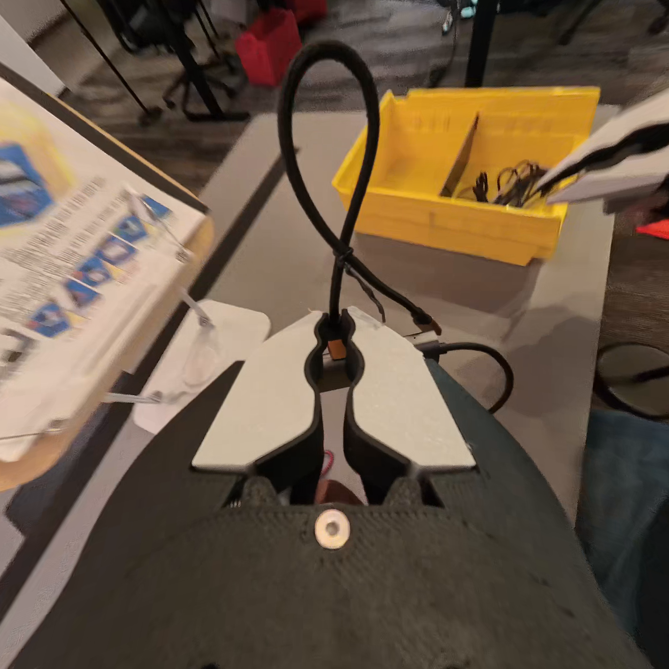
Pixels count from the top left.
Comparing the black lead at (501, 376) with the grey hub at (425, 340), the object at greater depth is the black lead.
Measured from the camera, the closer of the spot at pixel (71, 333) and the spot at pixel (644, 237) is the spot at pixel (71, 333).
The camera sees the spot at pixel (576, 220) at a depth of 396 mm.
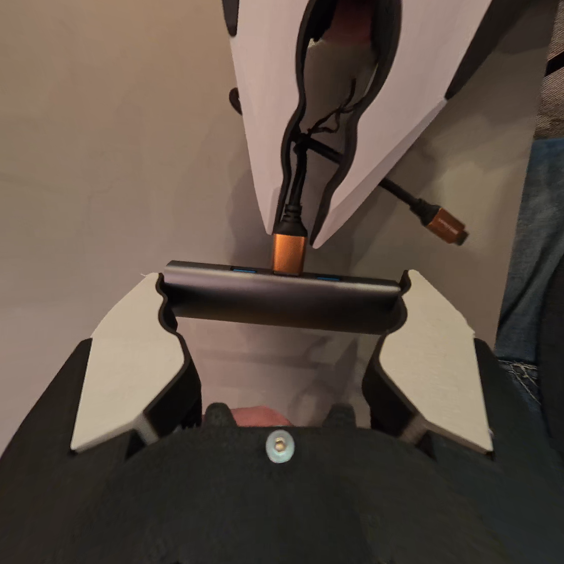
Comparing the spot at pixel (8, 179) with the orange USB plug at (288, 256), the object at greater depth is the spot at pixel (8, 179).
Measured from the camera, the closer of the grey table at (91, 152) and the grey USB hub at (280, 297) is the grey USB hub.
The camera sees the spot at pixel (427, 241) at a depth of 185 mm.
